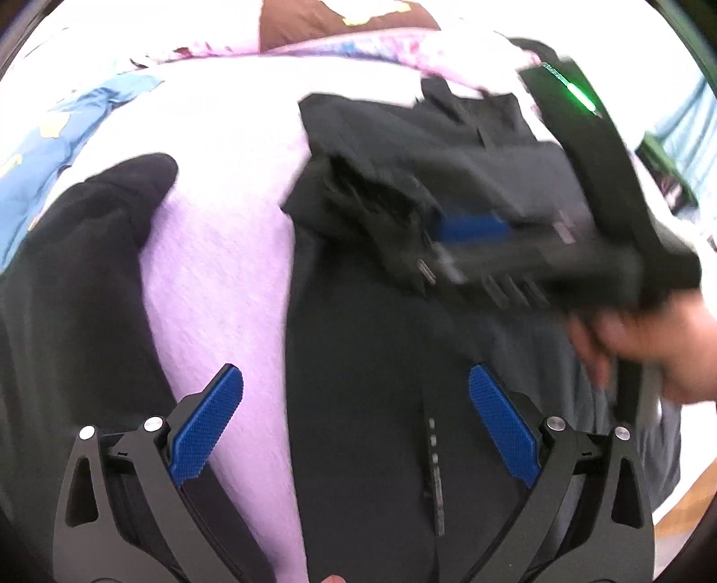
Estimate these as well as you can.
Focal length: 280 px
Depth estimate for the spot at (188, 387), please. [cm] Approx. 17.6 centimetres.
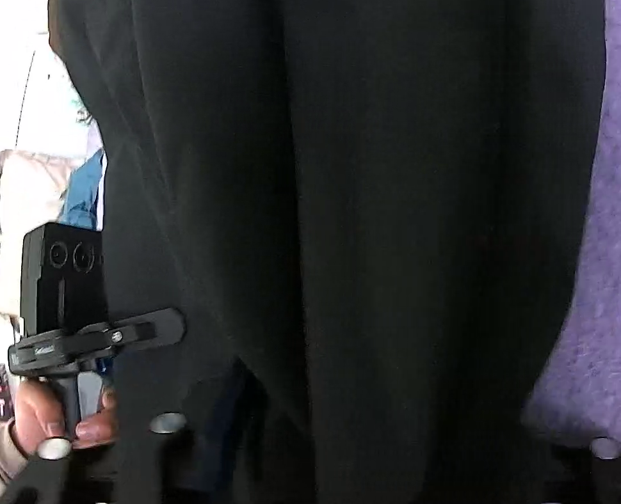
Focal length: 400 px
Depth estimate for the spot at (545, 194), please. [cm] Approx. 6.6 centimetres.
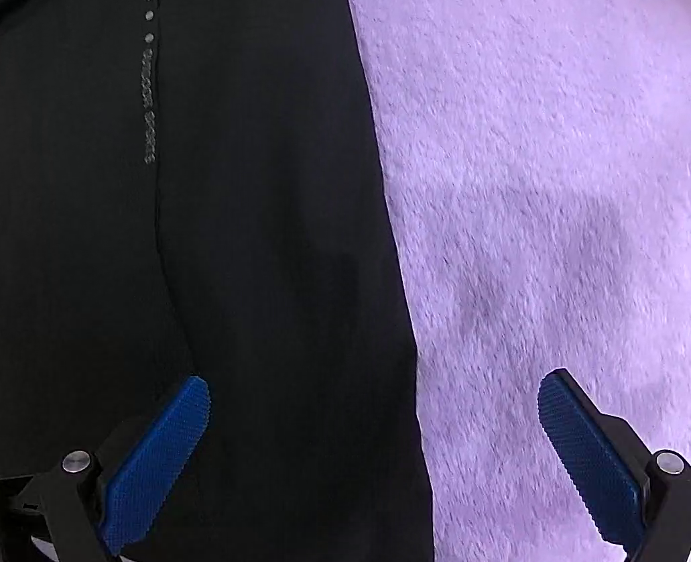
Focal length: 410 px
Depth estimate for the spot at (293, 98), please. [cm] Approx. 15.4 centimetres.
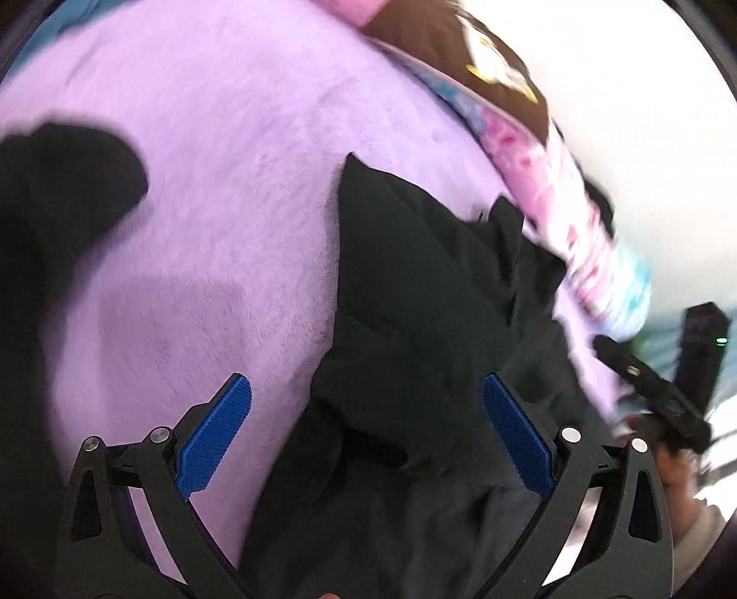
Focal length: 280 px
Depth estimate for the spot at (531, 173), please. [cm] Approx. 50.5 centimetres.
